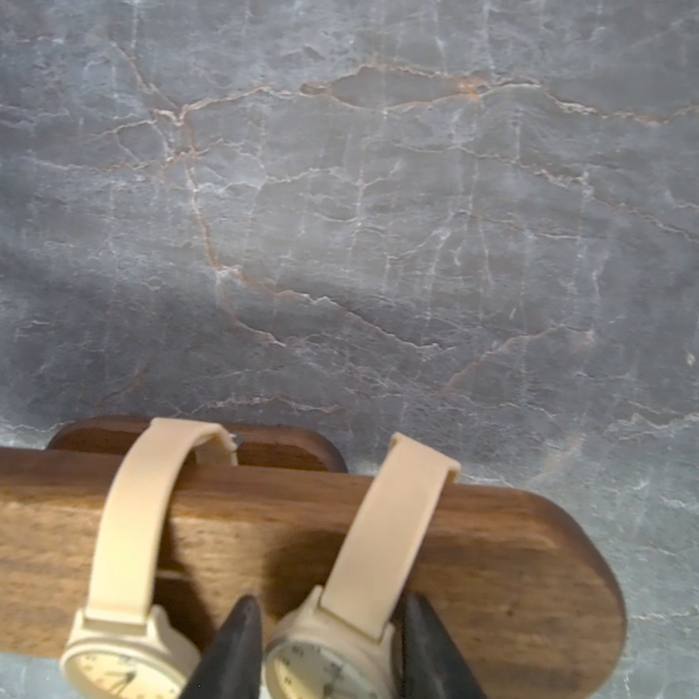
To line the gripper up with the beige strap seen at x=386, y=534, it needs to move 12 millimeters to the right.
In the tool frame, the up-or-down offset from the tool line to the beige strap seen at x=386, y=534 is 20 millimeters up.
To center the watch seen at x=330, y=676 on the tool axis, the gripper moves 0 millimeters to the right and 3 millimeters down.
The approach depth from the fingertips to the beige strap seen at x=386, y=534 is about 5 millimeters.
